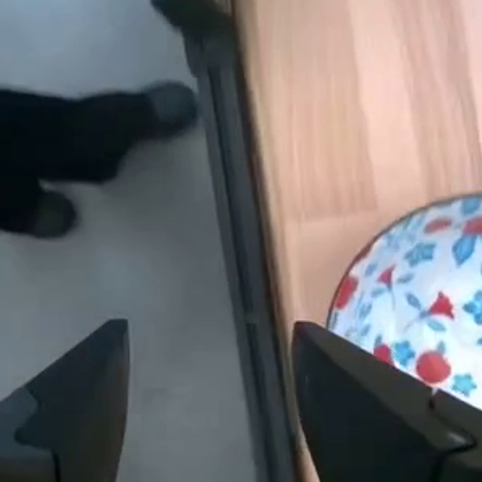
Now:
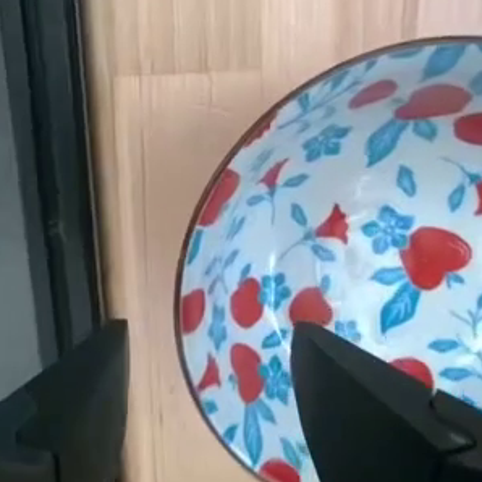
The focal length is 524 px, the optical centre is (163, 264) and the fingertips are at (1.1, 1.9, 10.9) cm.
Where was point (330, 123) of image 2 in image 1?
[418, 242]
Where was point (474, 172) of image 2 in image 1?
out of view
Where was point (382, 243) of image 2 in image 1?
[481, 317]
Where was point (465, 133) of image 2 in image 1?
out of view
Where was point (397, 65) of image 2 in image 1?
[441, 210]
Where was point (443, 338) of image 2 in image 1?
out of view
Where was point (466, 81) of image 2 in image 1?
out of view
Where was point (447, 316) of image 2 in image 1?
out of view
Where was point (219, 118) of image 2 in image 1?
[350, 245]
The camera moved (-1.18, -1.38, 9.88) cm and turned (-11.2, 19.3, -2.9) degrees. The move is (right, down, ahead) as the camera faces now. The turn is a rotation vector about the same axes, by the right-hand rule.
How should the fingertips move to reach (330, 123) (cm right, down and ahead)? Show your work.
Same point in image 1: (418, 242)
Lens distortion: small
Without the rotation = (418, 242) rotated by (11.2, -19.3, 2.9) degrees = (230, 151)
Parallax in x = 230 - 330 = -100 px
Pixels from centre = 230 - 163 = 67 px
Depth = (focal length * move right - pixels from centre * move ahead) / parallax = (524 * (-1.18) - 67 * 9.88) / (-100) = (-618.32 - 661.96) / (-100) = -1280.28 / (-100) = 12.8 cm
Right of the camera = (x - centre x) * depth / focal length = (330 - 163) * 12.8 / 524 = 4.1 cm
Down from the camera = (y - centre y) * depth / focal length = (123 - 264) * 12.8 / 524 = -3.4 cm
From the fingertips = (right, down, depth) - fingertips = (4.1, -3.4, 12.8) - (1.1, 1.9, 10.9) = (3.0, -5.3, 1.9) cm
Is that point where the fingertips would close? no
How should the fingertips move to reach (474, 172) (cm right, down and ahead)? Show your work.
Same point in image 1: out of view, so can't triangulate
Depth by eye ≈ 14.3 cm
Right of the camera = (x - centre x) * depth / focal length = (474 - 163) * 14.3 / 524 = 8.5 cm
Down from the camera = (y - centre y) * depth / focal length = (172 - 264) * 14.3 / 524 = -2.5 cm
From the fingertips = (right, down, depth) - fingertips = (8.5, -2.5, 14.3) - (1.1, 1.9, 10.9) = (7.4, -4.4, 3.4) cm
Is that point where the fingertips would close? no
